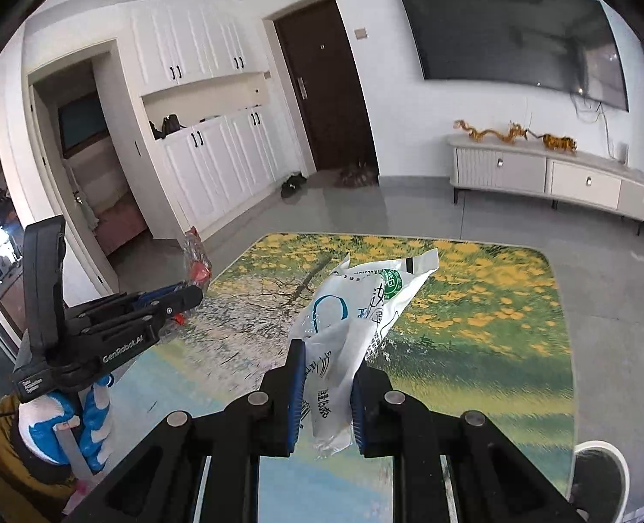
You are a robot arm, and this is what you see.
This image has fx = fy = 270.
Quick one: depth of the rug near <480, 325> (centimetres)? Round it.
26 centimetres
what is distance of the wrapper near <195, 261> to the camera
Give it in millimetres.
229 millimetres
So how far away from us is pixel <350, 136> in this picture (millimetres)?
2506 millimetres
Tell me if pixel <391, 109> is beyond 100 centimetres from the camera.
Yes
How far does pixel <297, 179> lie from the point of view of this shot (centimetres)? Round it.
255 centimetres
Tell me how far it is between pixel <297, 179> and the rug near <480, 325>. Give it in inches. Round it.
98 inches
